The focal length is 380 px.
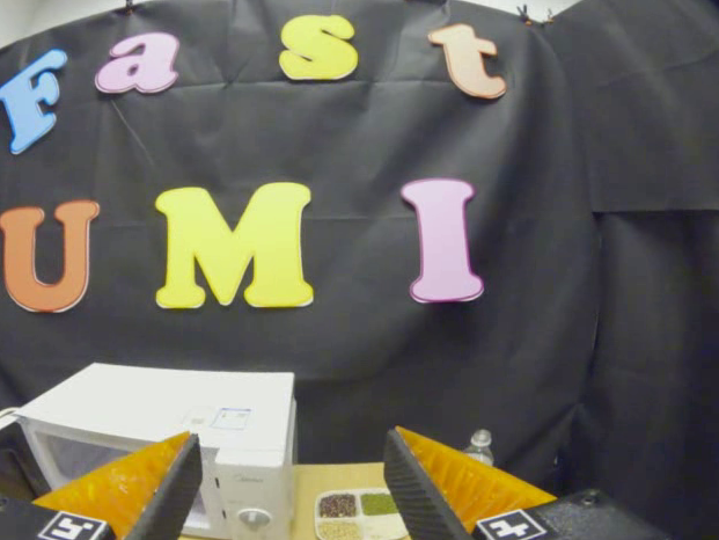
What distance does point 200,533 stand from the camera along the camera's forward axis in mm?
396

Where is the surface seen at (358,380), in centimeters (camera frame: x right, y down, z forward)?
(0.4, 28.0, 80.5)

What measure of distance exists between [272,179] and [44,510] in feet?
2.65

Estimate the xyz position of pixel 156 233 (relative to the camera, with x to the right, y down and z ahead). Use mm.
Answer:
(-452, -101, 748)

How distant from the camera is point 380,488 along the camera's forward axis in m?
0.59

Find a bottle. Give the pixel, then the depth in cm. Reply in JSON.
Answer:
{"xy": [481, 445], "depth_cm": 49.5}

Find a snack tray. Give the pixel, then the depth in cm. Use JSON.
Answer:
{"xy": [359, 513], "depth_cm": 51.1}

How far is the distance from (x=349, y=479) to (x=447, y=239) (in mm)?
614

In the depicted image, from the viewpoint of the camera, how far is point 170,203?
75.5cm

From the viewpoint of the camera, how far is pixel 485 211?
0.83m

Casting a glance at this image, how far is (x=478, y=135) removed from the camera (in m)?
0.83

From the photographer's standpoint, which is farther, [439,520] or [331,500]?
[331,500]

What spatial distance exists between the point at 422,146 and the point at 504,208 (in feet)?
0.82

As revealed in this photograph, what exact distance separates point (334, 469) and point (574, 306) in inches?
29.86

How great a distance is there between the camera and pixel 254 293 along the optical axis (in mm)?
783

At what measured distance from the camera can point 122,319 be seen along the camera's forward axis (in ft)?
2.35

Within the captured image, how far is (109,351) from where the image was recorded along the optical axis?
70.8 centimetres

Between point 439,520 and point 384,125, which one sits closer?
point 439,520

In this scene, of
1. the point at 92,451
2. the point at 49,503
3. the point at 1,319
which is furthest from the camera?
the point at 1,319
